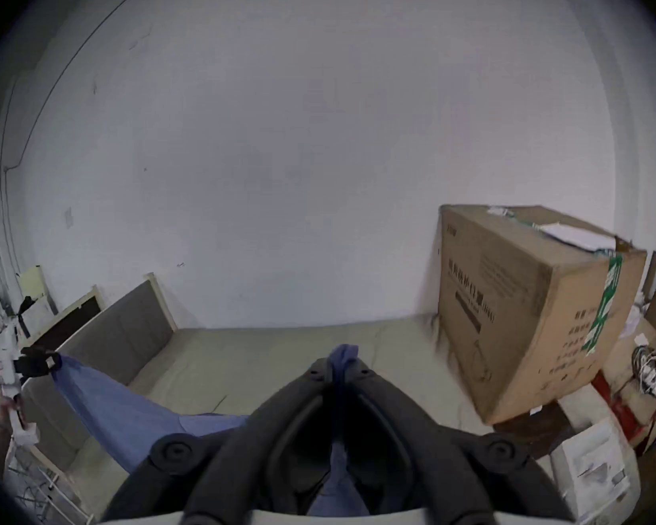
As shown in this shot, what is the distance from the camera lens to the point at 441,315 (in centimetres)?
90.4

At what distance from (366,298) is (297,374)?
0.44 metres

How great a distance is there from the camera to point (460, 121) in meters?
0.66

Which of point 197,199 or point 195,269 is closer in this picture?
point 197,199

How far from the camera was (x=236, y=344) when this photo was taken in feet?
3.23

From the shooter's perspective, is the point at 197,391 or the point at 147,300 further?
the point at 147,300

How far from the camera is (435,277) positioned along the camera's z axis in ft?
3.00

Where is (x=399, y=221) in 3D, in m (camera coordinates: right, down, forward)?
(0.281, -0.162, 0.847)

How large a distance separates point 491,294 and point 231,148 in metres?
1.04

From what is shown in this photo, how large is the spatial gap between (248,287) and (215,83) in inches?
37.58

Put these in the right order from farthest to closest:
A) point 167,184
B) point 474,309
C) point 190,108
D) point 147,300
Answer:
point 147,300 > point 167,184 > point 190,108 > point 474,309

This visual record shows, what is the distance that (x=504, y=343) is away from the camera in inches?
16.03

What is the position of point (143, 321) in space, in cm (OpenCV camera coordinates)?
(-100.9, 31.2, 93.9)

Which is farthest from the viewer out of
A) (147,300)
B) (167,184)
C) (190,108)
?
(147,300)

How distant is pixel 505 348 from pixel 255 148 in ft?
3.42

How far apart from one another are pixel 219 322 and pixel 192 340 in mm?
194

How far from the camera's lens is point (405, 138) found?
2.374ft

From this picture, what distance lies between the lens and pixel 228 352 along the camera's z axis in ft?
3.07

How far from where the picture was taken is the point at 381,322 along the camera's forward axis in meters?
0.99

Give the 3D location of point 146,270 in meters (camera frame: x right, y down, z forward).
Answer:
(-1.101, 0.041, 1.085)

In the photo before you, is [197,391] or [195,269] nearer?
[197,391]

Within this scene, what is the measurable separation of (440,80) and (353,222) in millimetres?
679

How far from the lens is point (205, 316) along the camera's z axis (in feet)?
3.73
